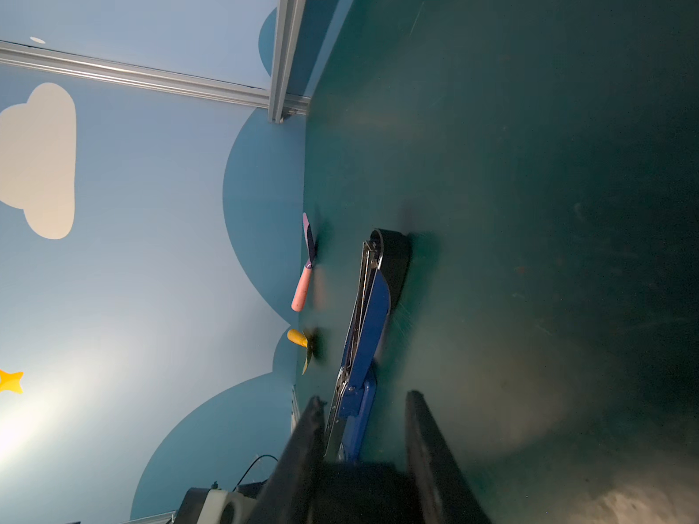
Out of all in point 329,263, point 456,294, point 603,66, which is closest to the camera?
point 603,66

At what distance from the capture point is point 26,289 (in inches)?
26.72

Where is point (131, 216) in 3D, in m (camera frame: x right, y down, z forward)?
(-0.515, -0.104, 0.712)

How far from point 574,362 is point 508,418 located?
4.4 cm

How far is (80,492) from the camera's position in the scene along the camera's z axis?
762 millimetres

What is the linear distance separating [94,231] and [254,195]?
361mm

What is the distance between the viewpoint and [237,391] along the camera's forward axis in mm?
831

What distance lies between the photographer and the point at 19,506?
733 millimetres

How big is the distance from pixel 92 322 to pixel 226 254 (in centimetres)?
32.4

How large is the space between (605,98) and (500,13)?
7.5cm

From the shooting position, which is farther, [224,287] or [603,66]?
[224,287]

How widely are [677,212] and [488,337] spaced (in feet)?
0.277

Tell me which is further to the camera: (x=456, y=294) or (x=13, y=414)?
(x=13, y=414)

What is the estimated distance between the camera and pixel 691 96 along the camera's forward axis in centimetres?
7.2

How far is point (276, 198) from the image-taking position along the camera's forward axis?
2.599 feet

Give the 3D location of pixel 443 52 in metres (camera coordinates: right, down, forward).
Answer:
(0.059, -0.123, 0.176)

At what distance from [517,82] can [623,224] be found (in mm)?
73

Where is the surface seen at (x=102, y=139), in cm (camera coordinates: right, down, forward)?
(-56.6, -26.5, 67.7)

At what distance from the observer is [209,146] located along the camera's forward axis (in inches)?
28.99

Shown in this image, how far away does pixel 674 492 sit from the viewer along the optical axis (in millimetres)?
81

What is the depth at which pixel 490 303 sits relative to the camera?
5.59 inches

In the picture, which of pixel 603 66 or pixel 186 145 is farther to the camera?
pixel 186 145

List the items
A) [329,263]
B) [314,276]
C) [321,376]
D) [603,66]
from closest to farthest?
[603,66] → [329,263] → [321,376] → [314,276]
